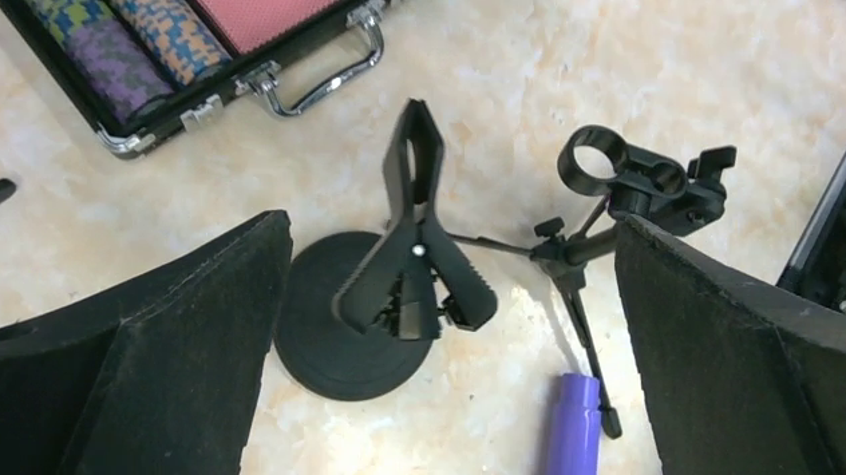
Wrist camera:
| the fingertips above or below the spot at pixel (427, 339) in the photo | above |
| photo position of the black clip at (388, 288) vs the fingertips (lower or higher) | lower |
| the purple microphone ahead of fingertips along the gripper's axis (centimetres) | 1.6 |
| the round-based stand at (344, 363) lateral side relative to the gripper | left |
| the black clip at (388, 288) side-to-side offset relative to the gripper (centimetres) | 1.8 left |
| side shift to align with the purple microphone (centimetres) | 8.1 right |
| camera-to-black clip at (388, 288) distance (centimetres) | 18.2 |
